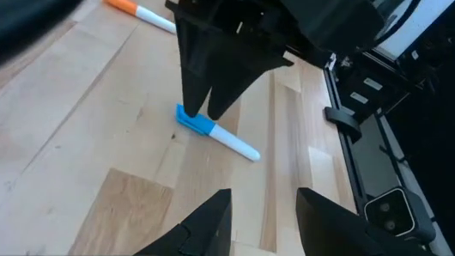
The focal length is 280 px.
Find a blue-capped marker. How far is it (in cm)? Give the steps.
Pixel: (203, 125)
Endpoints: (176, 111), (259, 156)
Apparent span = √((259 - 176)² + (156 - 111)²) = 94 px
True span ≈ 8.6 cm
Depth = focal length × true span / apparent span = 280 × 8.6 / 94 = 25.6 cm
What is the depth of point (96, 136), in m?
0.201
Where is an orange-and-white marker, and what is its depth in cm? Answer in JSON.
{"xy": [142, 12], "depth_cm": 31.3}
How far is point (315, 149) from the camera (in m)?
0.319
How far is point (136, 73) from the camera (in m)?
0.260
